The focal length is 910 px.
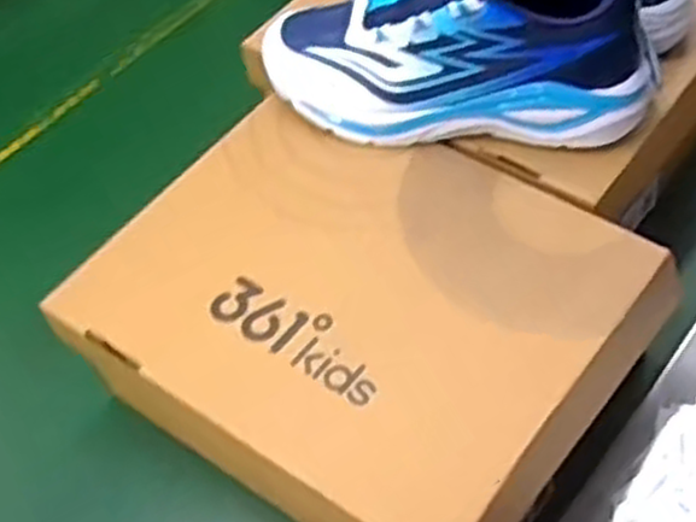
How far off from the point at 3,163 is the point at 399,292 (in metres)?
0.472

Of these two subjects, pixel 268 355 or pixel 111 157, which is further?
pixel 111 157

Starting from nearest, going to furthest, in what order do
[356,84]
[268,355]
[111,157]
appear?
[268,355], [356,84], [111,157]

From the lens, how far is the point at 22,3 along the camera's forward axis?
3.292 feet

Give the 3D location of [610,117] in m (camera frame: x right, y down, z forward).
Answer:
(0.176, -0.096, 0.600)

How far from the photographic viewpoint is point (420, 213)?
0.599 m

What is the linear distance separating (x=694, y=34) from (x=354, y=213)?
0.302 meters

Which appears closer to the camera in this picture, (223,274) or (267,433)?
(267,433)

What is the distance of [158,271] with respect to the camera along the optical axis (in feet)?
1.953

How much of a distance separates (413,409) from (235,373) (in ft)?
0.352

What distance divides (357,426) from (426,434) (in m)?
0.039

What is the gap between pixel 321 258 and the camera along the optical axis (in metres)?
0.588

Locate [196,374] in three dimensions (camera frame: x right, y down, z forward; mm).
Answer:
(-88, 67, 546)

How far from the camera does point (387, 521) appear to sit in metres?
0.471

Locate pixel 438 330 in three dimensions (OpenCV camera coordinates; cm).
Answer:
(5.5, 4.2, 54.1)

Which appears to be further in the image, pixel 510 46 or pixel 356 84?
pixel 356 84

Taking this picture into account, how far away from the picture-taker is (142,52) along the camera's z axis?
37.07 inches

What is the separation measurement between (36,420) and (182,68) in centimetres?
39.2

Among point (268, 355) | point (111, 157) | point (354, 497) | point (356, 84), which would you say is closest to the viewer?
point (354, 497)

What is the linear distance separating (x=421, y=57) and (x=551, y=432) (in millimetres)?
256

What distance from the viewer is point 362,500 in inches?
18.88

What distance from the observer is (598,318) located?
0.522m

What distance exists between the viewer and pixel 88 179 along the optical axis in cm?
89.3
